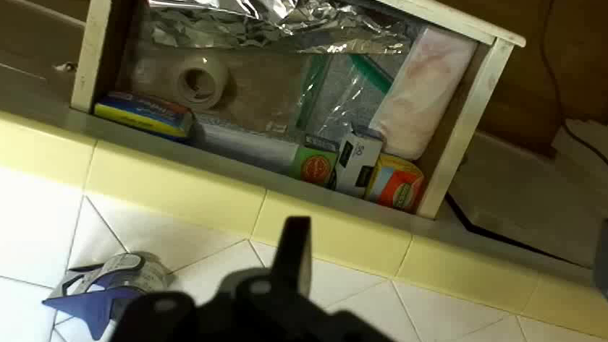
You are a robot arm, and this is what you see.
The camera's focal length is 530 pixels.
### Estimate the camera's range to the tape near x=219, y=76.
0.627 metres.

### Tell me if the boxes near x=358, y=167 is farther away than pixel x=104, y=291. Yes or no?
Yes.

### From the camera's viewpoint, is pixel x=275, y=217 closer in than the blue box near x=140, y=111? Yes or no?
Yes.

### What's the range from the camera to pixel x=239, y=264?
0.533 metres.

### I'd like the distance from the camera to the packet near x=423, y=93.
0.649 metres.

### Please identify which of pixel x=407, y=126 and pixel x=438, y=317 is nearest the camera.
Pixel x=438, y=317.

